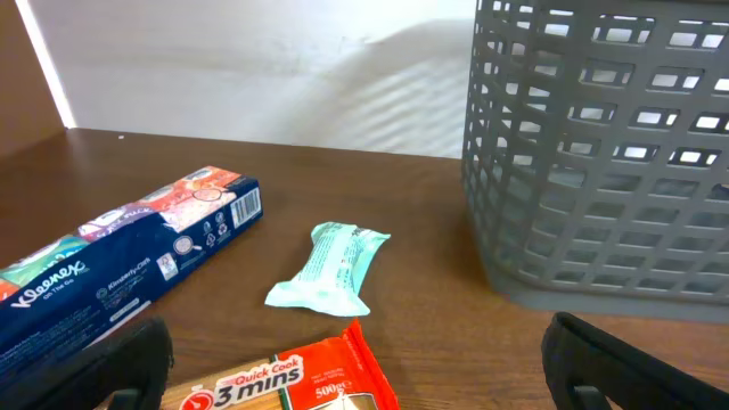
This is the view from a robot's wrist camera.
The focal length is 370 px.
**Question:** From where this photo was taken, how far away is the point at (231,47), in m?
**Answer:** It's 0.544 m away.

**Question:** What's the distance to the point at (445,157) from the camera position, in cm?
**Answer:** I'd estimate 61.1 cm.

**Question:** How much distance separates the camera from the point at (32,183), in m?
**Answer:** That's 0.470 m.

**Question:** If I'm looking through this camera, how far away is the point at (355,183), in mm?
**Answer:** 518 mm.

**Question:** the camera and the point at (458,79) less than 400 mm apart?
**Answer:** No

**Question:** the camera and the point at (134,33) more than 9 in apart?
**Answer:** Yes

